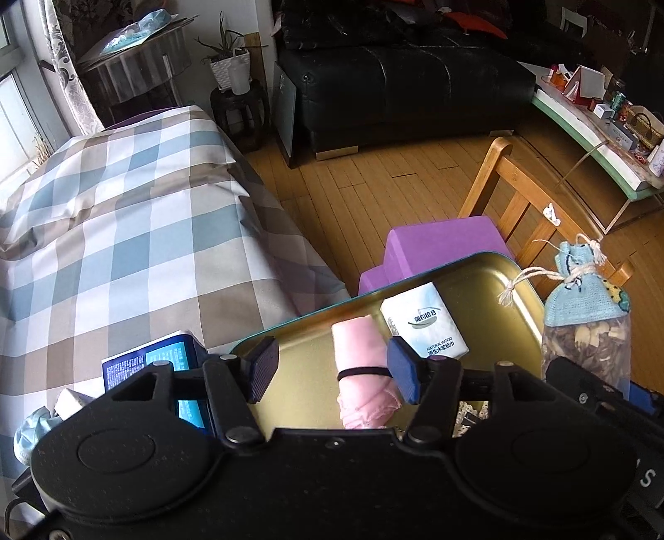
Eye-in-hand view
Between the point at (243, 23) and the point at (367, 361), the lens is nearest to the point at (367, 361).
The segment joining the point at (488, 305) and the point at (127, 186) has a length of 53.2 centimeters.
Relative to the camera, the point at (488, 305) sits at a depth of 28.6 centimeters.
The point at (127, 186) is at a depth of 40.3 centimeters.
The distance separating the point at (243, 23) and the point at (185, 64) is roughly 30.0 centimeters.
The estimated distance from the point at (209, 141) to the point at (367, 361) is 45.7 centimeters.
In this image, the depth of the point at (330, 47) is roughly 79.8 centimeters.
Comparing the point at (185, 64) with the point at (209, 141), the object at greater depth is the point at (185, 64).
